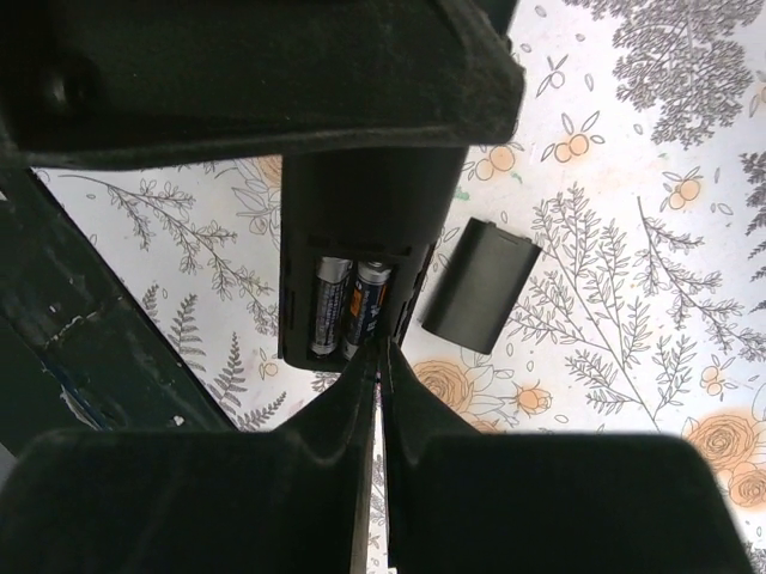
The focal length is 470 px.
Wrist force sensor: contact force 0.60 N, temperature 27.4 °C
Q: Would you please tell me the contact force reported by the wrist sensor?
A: The reported contact force is 0.60 N.
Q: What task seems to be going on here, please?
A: Inserting or replacing batteries.
Q: gripper aperture needed for the flat black cover @ column 481, row 285? Roughly is fine.
A: 40 mm
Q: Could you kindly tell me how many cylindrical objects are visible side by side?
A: There are two cylindrical objects side by side.
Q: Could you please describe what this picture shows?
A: A dark gripper is over a black handheld device with two batteries in its open compartment, with a detached black cover beside it on a pale surface patterned with flowers and leaves.
Q: Work out how long the flat black cover @ column 481, row 285 is. Roughly is fine.
A: 62 mm
